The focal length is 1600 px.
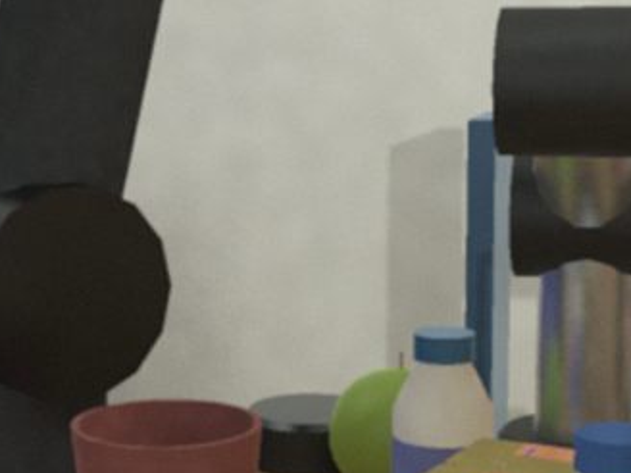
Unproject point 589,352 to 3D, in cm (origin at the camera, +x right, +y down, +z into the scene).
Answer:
(15.5, 6.6, 92.2)

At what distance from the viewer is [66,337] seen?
77.6cm

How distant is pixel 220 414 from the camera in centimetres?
72.2

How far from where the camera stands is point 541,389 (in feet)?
3.100

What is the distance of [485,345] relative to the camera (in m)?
2.972

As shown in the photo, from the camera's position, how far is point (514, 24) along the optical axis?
0.828m

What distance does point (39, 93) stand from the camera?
0.783 meters

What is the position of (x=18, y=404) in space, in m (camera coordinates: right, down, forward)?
(-0.148, 0.084, 0.792)

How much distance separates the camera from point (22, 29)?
0.788m

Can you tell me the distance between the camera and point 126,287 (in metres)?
0.792

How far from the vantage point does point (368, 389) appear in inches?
36.12
